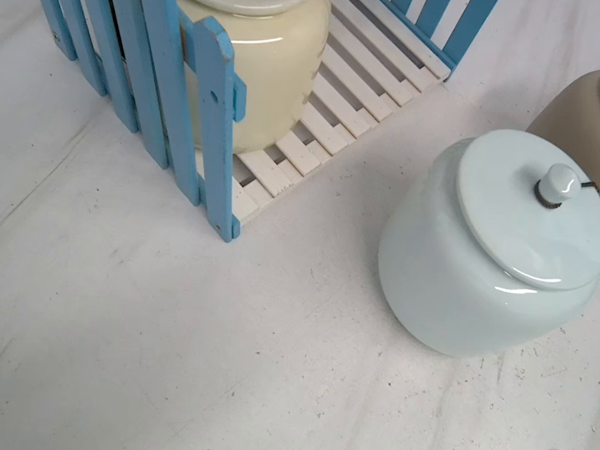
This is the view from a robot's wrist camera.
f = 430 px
Q: Guess how far pixel 360,8 is from the lens. In cm, please.
A: 42.5 centimetres
Q: Guess how far pixel 237,348 is from the lens. In cm, please.
A: 27.5 centimetres
Q: Guess how far pixel 343,51 is from the lens. In cm, please.
A: 39.5 centimetres
Q: Guess how far pixel 62,413 is from the lens. In cm, please.
A: 24.1 centimetres
